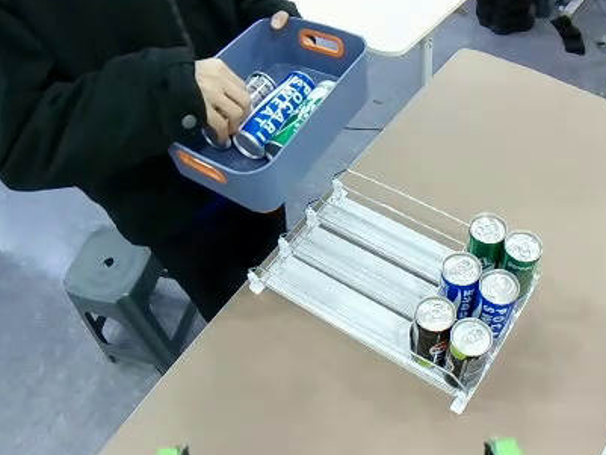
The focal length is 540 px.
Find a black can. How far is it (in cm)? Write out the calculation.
Position in the image: (435, 313)
Edge pixels: (411, 326), (450, 336)
Size in pixels = √((450 - 411)² + (336 - 326)²) = 40 px
Actual size ≈ 4.9 cm
Distance from the camera = focal length × actual size / size in pixels = 540 × 4.9 / 40 = 66.2 cm
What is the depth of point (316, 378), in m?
0.767
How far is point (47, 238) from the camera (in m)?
2.158
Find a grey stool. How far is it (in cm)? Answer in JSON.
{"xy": [114, 275], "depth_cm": 148.7}
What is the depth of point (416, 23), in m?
1.243
